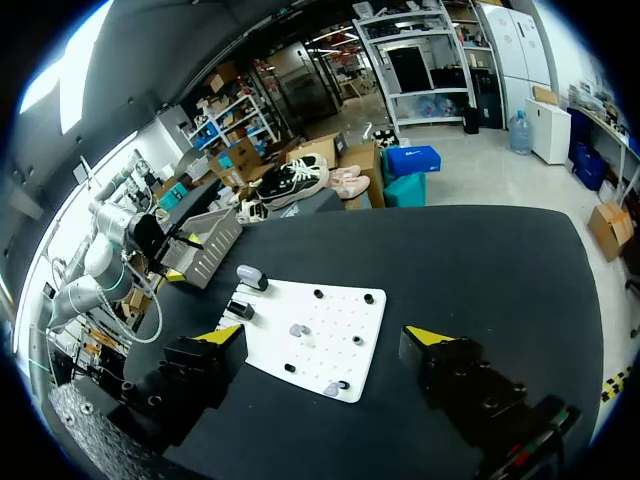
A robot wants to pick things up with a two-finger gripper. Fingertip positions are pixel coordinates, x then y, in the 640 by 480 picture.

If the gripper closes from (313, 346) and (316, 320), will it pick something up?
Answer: No

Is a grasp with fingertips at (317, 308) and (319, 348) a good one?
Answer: No

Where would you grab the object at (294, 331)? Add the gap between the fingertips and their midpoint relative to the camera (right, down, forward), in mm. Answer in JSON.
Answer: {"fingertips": [[297, 344], [303, 321]], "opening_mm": 37, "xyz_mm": [-34, 117, 286]}

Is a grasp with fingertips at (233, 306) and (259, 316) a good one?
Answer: Yes

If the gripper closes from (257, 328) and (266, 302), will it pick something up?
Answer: No

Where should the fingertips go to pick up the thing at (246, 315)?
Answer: [[238, 324], [248, 300]]

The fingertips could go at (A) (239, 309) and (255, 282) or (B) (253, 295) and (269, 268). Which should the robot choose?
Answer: B

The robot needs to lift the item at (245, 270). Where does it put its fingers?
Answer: [[248, 292], [261, 268]]

